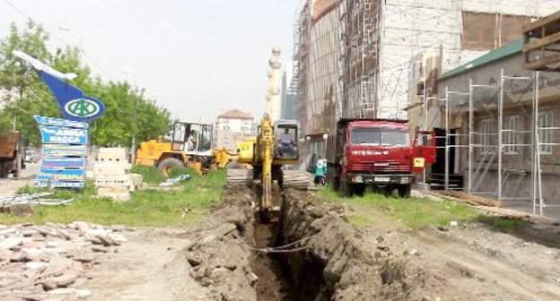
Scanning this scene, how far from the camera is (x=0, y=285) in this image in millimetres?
6383

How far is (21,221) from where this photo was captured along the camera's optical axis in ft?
37.6

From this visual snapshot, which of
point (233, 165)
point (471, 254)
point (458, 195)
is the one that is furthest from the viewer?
point (233, 165)

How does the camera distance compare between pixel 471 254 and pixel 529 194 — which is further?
pixel 529 194

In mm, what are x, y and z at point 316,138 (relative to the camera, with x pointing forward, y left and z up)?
(53688, -3311, 1104)

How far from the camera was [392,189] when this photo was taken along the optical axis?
64.3 feet

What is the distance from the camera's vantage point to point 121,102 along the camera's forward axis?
130 ft

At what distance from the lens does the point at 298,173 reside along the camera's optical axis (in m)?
19.8

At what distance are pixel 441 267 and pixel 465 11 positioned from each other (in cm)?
3137

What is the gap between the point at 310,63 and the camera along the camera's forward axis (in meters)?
58.3

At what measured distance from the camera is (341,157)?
64.0ft

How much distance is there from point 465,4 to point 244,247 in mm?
29878

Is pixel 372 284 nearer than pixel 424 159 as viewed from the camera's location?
Yes

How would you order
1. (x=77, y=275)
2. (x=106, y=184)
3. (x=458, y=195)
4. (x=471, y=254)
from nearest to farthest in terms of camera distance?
(x=77, y=275)
(x=471, y=254)
(x=106, y=184)
(x=458, y=195)

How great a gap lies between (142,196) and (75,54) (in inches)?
704

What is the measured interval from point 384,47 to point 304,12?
29468 mm

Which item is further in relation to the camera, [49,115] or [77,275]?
[49,115]

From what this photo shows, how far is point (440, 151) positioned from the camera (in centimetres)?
2459

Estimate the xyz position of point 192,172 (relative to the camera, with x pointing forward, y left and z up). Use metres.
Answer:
(28.03, 4.16, -1.05)

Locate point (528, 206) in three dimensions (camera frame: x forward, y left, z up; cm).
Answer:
(1748, -736, -166)

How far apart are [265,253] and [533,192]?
741 centimetres

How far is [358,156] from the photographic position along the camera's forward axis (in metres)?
18.2

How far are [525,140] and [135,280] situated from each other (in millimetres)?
15540
